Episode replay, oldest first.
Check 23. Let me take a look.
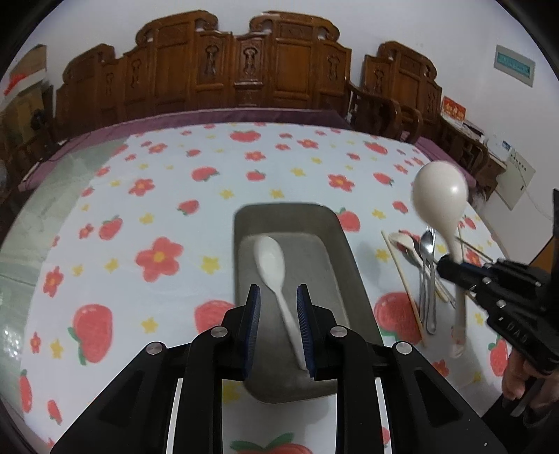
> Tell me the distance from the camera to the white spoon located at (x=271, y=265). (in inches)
9.6
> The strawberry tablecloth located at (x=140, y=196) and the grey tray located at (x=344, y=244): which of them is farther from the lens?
strawberry tablecloth
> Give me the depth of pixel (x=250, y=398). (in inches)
6.3
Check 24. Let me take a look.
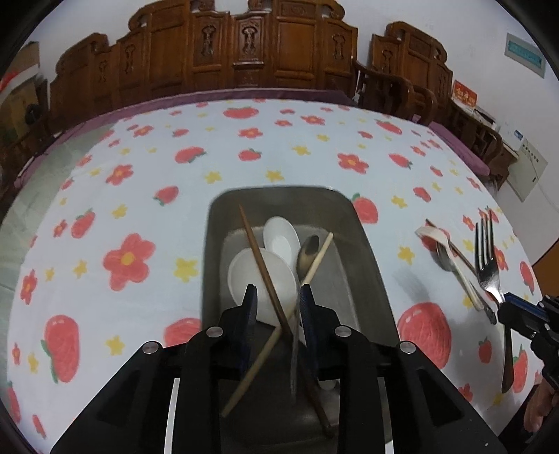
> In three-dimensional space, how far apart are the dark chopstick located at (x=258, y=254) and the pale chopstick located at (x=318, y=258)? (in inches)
2.4
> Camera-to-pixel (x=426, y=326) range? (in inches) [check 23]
8.5
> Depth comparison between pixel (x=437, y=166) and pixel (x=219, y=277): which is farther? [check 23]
pixel (x=219, y=277)
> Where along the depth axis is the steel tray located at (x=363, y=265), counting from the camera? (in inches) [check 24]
6.4
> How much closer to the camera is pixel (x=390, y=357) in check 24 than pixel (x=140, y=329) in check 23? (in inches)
4.7
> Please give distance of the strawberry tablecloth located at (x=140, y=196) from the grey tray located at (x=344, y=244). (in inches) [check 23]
13.7
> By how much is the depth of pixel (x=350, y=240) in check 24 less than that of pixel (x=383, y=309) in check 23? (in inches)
1.9
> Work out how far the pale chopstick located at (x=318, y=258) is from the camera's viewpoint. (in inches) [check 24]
7.7
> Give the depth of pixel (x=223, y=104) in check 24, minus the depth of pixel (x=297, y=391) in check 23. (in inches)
11.2
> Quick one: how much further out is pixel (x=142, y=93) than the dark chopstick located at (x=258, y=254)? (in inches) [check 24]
26.1
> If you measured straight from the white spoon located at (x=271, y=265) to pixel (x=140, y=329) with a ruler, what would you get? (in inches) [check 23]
6.7
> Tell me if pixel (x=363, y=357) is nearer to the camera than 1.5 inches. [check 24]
no
